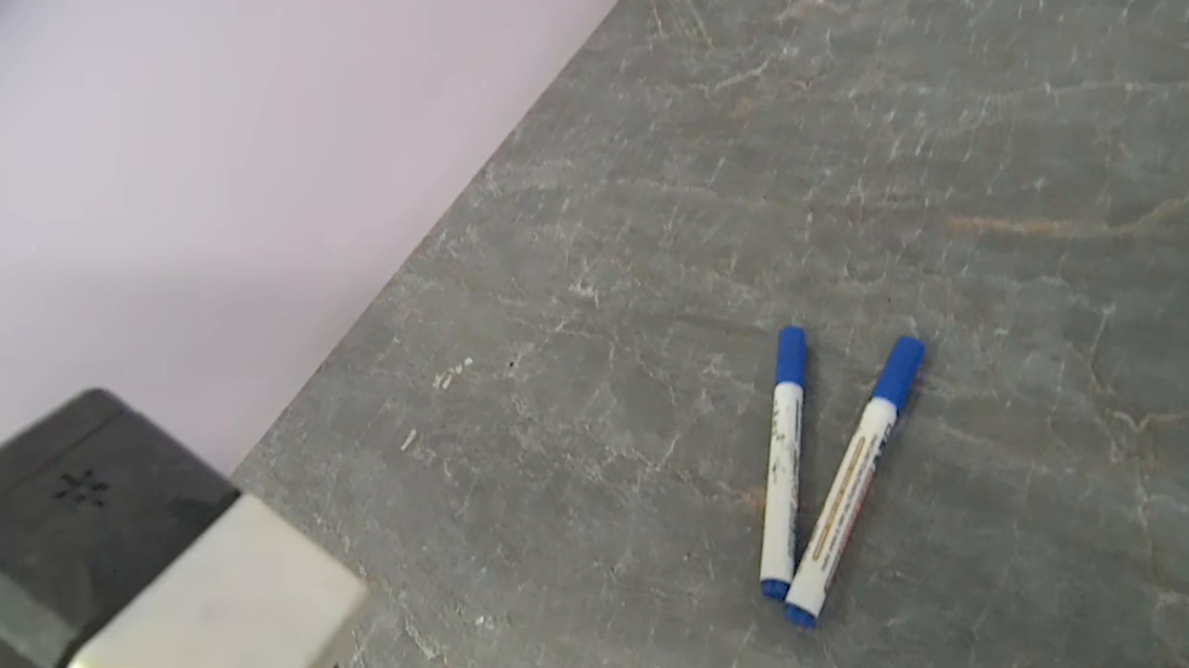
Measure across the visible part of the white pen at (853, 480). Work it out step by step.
Physical size ≈ 13.9 cm
Edge pixels: (795, 624), (911, 337)
Size in the image = √((911 - 795)² + (624 - 337)²) = 310 px
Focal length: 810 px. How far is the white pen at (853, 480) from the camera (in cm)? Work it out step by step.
Depth = focal length · physical size / size in the image = 810 · 13.9 / 310 = 36.3 cm
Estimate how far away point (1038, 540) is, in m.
0.324
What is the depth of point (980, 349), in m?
0.376
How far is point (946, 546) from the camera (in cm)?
34.2
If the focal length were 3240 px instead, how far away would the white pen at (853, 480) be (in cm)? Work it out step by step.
Depth = focal length · physical size / size in the image = 3240 · 13.9 / 310 = 145.3 cm
